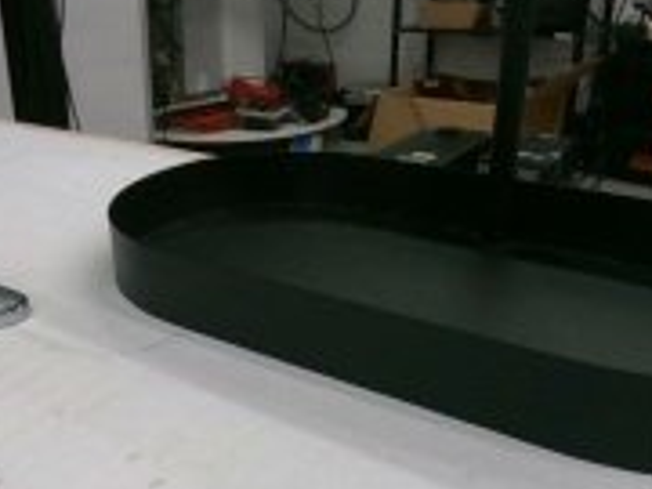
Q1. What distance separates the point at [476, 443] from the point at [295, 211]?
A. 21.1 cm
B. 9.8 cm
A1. A.

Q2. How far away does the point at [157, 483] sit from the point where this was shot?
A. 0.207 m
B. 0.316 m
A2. A.

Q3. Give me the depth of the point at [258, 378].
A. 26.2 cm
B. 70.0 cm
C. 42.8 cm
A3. A.

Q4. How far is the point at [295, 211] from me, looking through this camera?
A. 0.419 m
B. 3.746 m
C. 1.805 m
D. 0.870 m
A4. A.

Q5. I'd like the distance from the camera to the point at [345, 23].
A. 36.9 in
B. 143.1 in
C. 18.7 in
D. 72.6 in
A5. B.

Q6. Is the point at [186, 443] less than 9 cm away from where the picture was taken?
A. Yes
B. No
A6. B.

